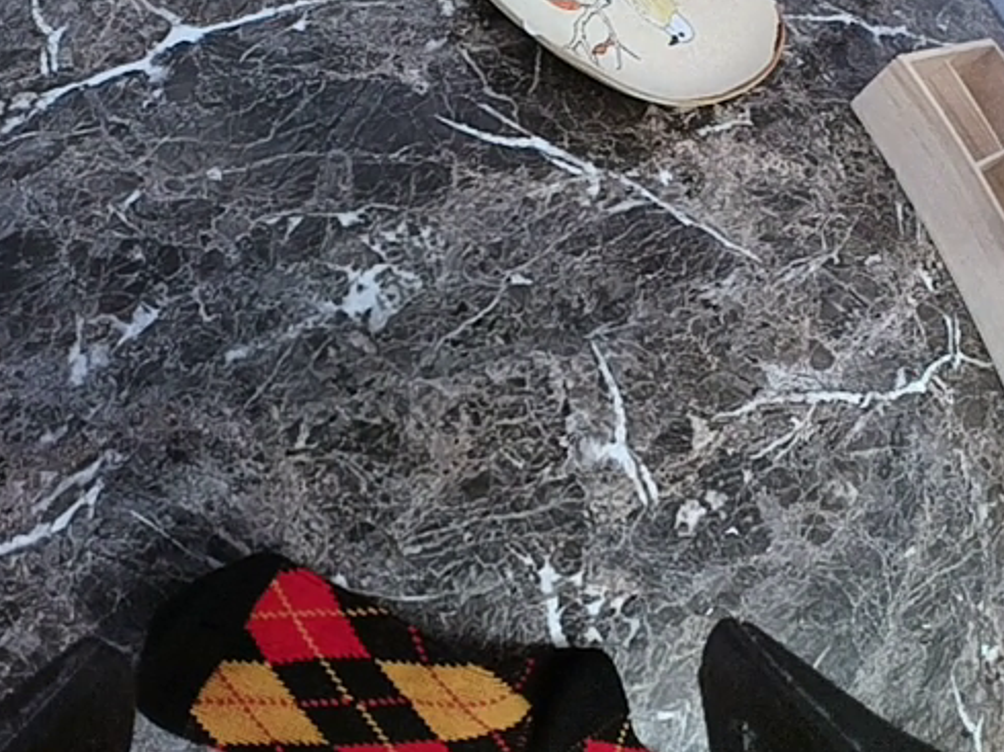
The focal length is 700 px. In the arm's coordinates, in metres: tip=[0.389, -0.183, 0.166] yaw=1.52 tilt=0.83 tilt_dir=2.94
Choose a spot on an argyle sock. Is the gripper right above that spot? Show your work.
Argyle sock: pixel (271, 664)
Going straight down, the gripper lands at: (348, 629)
Offset right in the picture ~ -0.026 m
Offset up in the picture ~ -0.012 m
Picture right, in the arm's axes = (cos(yaw), sin(yaw)) = (cos(1.52), sin(1.52)) = (0.051, 0.999)
Picture up, in the arm's axes = (-sin(yaw), cos(yaw)) = (-0.999, 0.051)
Move = offset right * picture right + offset up * picture up = -0.026 * (0.051, 0.999) + (-0.012) * (-0.999, 0.051) = (0.011, -0.027) m
New position = tip + move = (0.389, -0.183) + (0.011, -0.027) = (0.400, -0.210) m
Length of the move = sqrt(0.011**2 + (-0.027)**2) = 0.029 m
Lined up (within 0.02 m)? 0.029 >= 0.02, so no
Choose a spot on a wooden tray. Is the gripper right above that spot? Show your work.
Wooden tray: pixel (990, 193)
Going straight down, the gripper lands at: (348, 629)
Offset right in the picture ~ 0.347 m
Offset up in the picture ~ 0.186 m
Picture right, in the arm's axes = (cos(yaw), sin(yaw)) = (cos(1.52), sin(1.52)) = (0.051, 0.999)
Picture up, in the arm's axes = (-sin(yaw), cos(yaw)) = (-0.999, 0.051)
Move = offset right * picture right + offset up * picture up = 0.347 * (0.051, 0.999) + 0.186 * (-0.999, 0.051) = (-0.168, 0.356) m
New position = tip + move = (0.389, -0.183) + (-0.168, 0.356) = (0.221, 0.173) m
Length of the move = sqrt((-0.168)**2 + 0.356**2) = 0.394 m
Lined up (within 0.02 m)? 0.394 >= 0.02, so no
